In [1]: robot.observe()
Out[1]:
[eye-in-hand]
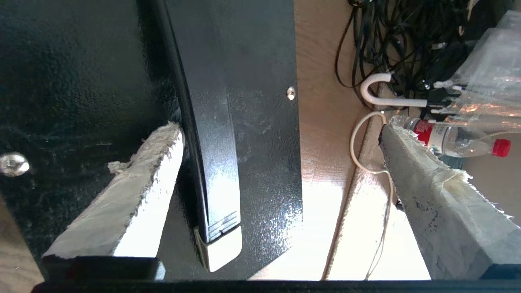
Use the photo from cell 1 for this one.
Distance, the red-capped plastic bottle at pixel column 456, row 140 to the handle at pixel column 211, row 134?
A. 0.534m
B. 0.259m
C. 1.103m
A. 0.534m

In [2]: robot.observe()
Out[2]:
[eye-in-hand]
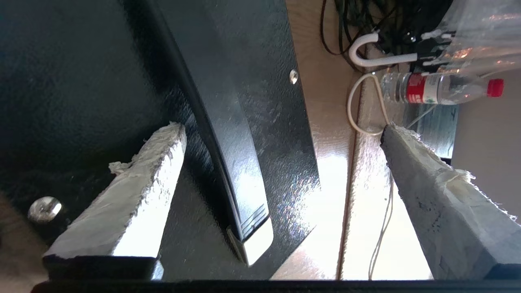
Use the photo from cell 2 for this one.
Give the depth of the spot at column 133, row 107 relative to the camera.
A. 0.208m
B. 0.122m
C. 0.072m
A. 0.208m

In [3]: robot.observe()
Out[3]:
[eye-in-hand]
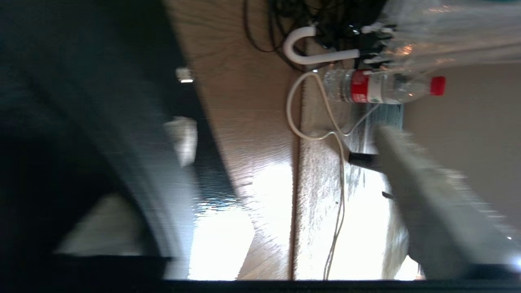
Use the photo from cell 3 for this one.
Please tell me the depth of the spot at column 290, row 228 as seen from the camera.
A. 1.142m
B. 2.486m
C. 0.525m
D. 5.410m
C. 0.525m

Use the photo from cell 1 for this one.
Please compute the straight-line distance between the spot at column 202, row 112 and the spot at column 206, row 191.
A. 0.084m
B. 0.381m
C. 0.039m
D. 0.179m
C. 0.039m

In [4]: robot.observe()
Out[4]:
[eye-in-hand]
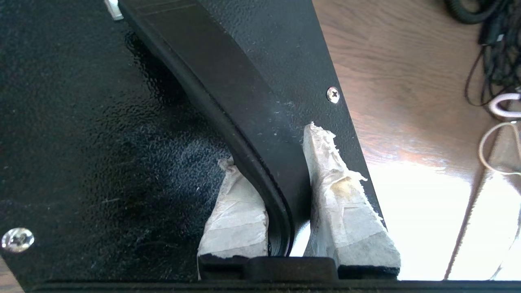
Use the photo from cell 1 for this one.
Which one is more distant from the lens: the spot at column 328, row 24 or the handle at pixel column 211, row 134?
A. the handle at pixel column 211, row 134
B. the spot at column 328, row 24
B. the spot at column 328, row 24

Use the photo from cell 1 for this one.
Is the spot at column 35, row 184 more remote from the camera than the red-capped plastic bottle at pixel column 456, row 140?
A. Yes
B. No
B. No

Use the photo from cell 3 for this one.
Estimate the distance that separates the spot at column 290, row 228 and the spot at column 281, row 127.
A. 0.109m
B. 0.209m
B. 0.209m

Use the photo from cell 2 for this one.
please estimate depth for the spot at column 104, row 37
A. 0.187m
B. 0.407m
A. 0.187m

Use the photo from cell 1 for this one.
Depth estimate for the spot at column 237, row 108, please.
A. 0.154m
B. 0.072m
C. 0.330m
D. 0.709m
A. 0.154m

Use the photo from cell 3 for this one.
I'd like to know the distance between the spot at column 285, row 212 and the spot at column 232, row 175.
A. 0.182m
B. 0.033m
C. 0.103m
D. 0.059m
A. 0.182m

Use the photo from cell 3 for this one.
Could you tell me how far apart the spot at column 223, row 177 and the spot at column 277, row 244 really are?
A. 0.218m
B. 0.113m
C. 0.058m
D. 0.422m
A. 0.218m

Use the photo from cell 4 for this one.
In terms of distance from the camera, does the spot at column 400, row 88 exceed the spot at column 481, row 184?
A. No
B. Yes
A. No

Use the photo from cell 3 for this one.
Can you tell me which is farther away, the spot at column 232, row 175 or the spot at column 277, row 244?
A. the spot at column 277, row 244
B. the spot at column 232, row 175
A. the spot at column 277, row 244

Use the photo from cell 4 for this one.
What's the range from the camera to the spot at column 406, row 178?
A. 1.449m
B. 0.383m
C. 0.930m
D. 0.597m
D. 0.597m

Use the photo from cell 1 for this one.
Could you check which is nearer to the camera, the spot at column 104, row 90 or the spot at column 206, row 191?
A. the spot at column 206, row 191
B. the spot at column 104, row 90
B. the spot at column 104, row 90

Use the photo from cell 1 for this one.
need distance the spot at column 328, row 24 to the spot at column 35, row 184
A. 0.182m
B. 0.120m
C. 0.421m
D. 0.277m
C. 0.421m

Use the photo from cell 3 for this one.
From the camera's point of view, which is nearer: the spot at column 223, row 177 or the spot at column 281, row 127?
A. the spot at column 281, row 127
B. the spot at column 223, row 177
B. the spot at column 223, row 177

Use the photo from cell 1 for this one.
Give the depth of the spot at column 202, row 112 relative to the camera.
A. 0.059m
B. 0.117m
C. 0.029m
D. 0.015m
B. 0.117m

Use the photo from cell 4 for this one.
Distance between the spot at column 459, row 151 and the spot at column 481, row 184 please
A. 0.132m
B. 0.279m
A. 0.132m

